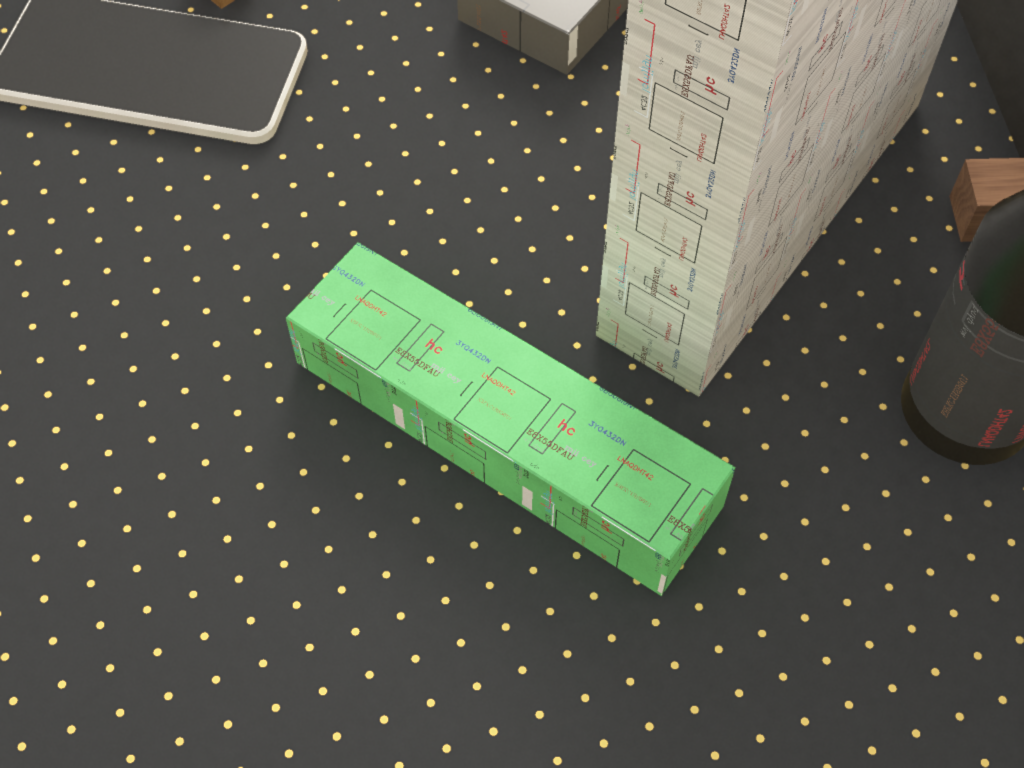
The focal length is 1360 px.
am i right that the spot at 867,59 is further from camera than the cube located at 983,190
Answer:
nope
am i right that the spot at 599,155 is further from camera than the spot at 818,116
Answer:
yep
Could you estimate how far the box located at 511,416 is from the camera? No need to be exact. Don't use digits.
Answer:
twenty-one inches
Does the spot at 415,368 fall at a range of less than 10 inches from the camera?
Answer:
nope
Estimate how far from the lens the spot at 791,240 is. No need to be exact. Don't use digits.
Answer:
twenty-three inches
